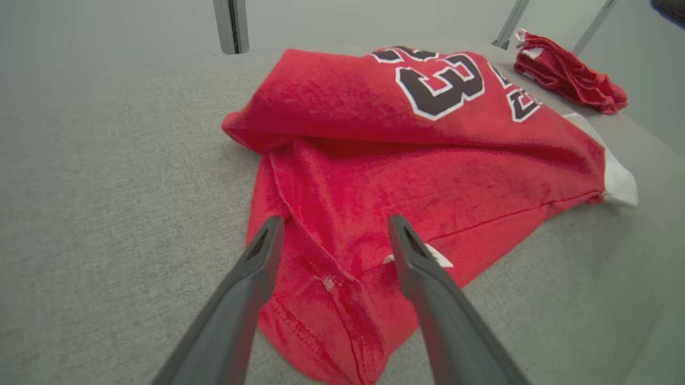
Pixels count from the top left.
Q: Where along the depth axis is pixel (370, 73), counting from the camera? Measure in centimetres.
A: about 15.9 cm
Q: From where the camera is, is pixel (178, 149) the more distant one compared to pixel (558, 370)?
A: yes
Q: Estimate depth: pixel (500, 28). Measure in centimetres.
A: about 98.7 cm
